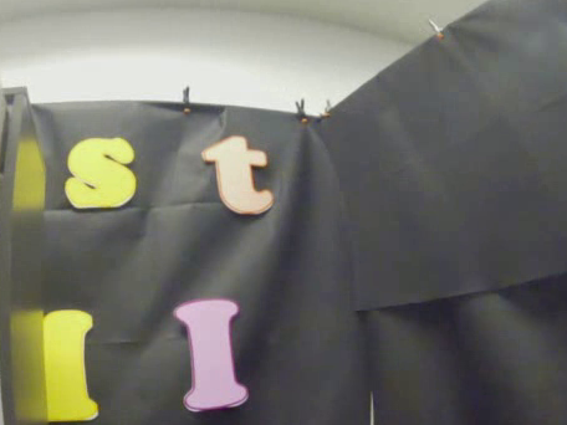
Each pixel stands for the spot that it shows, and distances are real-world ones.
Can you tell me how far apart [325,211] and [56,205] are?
0.72 metres

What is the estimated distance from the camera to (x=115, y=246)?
911mm

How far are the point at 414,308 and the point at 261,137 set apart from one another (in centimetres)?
69.8

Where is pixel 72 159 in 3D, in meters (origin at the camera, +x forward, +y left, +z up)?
(0.973, 0.551, 0.189)

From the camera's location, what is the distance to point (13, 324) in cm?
35.2

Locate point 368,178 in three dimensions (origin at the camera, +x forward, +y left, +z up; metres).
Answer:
(1.069, -0.234, 0.111)

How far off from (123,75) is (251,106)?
449 millimetres

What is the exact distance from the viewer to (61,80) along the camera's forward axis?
1170mm

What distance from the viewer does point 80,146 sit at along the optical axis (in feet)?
3.29

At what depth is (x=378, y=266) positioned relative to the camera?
1.00 meters

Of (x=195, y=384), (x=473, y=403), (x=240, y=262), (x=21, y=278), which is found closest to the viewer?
(x=21, y=278)

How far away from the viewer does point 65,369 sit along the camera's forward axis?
0.72 m

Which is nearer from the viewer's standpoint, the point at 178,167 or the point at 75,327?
the point at 75,327

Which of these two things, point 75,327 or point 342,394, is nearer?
point 75,327

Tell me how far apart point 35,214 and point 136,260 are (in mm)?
377

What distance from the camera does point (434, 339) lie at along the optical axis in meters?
0.82

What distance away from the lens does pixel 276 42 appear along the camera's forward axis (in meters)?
1.54

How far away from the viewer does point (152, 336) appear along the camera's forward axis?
84.1 cm

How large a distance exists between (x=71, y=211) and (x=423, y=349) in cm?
93.6

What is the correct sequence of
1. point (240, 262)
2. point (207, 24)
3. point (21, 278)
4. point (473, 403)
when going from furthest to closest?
point (207, 24) > point (240, 262) > point (473, 403) > point (21, 278)

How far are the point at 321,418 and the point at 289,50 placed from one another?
4.829 ft

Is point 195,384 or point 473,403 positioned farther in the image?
point 195,384

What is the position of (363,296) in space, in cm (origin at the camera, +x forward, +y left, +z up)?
(102.3, -21.9, -23.4)
